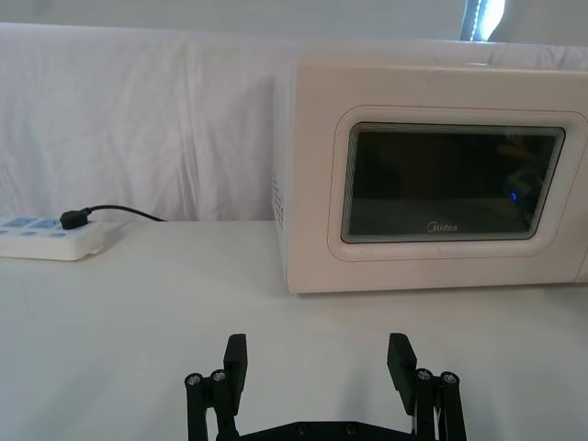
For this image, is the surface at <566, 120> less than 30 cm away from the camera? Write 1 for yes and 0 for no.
0
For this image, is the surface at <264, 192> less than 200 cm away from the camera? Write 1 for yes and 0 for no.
1
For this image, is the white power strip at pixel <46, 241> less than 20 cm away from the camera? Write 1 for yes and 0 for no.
0
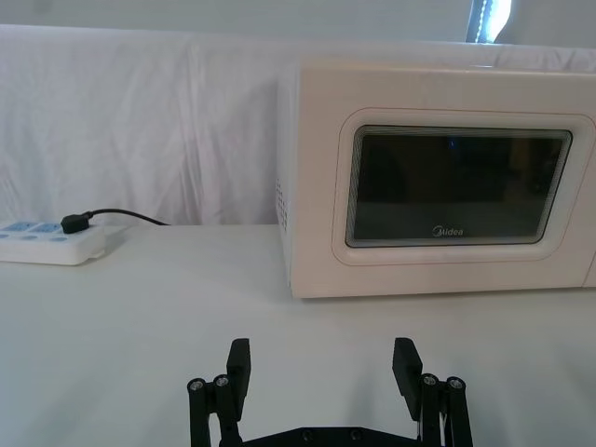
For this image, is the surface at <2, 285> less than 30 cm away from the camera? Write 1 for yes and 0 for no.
0
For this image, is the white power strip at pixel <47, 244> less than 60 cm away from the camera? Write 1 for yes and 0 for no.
1
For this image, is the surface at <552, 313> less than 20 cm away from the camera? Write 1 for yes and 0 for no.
0
